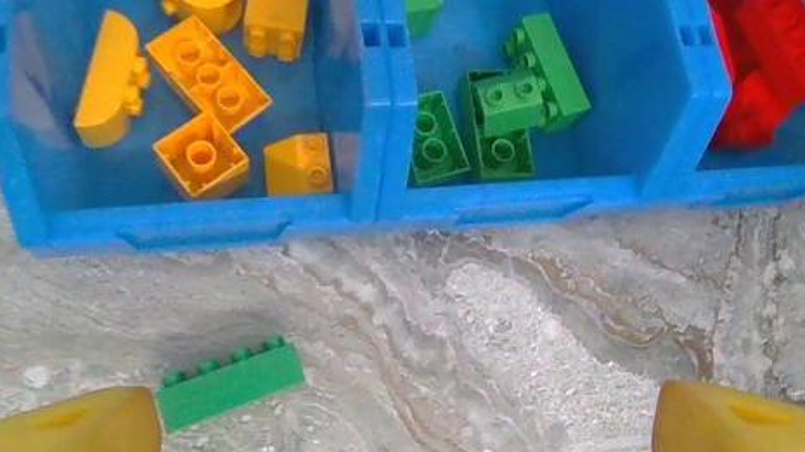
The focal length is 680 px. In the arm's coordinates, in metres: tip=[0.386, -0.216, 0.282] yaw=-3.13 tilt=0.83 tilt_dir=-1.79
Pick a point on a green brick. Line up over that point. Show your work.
Green brick: at (232, 383)
Going straight down, the gripper lands at: (272, 421)
Error right in the image ~ -0.021 m
Error up in the image ~ 0.016 m
Image right, in the arm's axes = (cos(yaw), sin(yaw)) = (cos(-3.13), sin(-3.13)) = (-1.000, -0.012)
Image up, in the arm's axes = (-sin(yaw), cos(yaw)) = (0.012, -1.000)
Move = error right * image right + error up * image up = -0.021 * (-1.000, -0.012) + 0.016 * (0.012, -1.000) = (0.021, -0.016) m
New position = tip + move = (0.386, -0.216) + (0.021, -0.016) = (0.407, -0.232) m
Distance to move = sqrt(0.021**2 + (-0.016)**2) = 0.026 m
Already lined up (within 0.02 m)? 0.026 >= 0.02, so no
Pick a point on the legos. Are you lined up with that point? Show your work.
Legos: at (499, 106)
Going straight down, the gripper lands at: (272, 421)
Error right in the image ~ 0.103 m
Error up in the image ~ 0.155 m
Image right, in the arm's axes = (cos(yaw), sin(yaw)) = (cos(-3.13), sin(-3.13)) = (-1.000, -0.012)
Image up, in the arm's axes = (-sin(yaw), cos(yaw)) = (0.012, -1.000)
Move = error right * image right + error up * image up = 0.103 * (-1.000, -0.012) + 0.155 * (0.012, -1.000) = (-0.101, -0.156) m
New position = tip + move = (0.386, -0.216) + (-0.101, -0.156) = (0.285, -0.372) m
Distance to move = sqrt((-0.101)**2 + (-0.156)**2) = 0.186 m
Lined up (within 0.02 m)? 0.186 >= 0.02, so no
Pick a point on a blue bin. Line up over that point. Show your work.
Blue bin: at (180, 227)
Going straight down, the gripper lands at: (272, 421)
Error right in the image ~ -0.049 m
Error up in the image ~ 0.080 m
Image right, in the arm's axes = (cos(yaw), sin(yaw)) = (cos(-3.13), sin(-3.13)) = (-1.000, -0.012)
Image up, in the arm's axes = (-sin(yaw), cos(yaw)) = (0.012, -1.000)
Move = error right * image right + error up * image up = -0.049 * (-1.000, -0.012) + 0.080 * (0.012, -1.000) = (0.050, -0.079) m
New position = tip + move = (0.386, -0.216) + (0.050, -0.079) = (0.436, -0.295) m
Distance to move = sqrt(0.050**2 + (-0.079)**2) = 0.093 m
Already lined up (within 0.02 m)? 0.093 >= 0.02, so no
